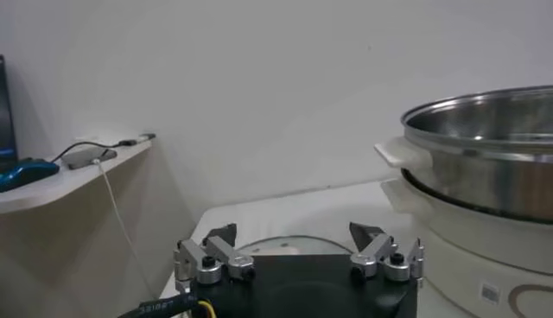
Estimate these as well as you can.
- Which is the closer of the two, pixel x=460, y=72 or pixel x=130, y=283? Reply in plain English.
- That would be pixel x=460, y=72.
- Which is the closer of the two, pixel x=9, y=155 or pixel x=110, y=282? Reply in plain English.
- That would be pixel x=9, y=155.
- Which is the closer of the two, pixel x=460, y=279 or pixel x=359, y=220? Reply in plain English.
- That would be pixel x=460, y=279.
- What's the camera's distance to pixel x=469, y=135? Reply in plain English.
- Roughly 45.4 centimeters from the viewpoint.
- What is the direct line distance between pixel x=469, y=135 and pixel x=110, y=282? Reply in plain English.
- Best guess: 100.0 centimeters.
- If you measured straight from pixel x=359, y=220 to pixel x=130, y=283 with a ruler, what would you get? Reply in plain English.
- It's about 72.0 centimeters.
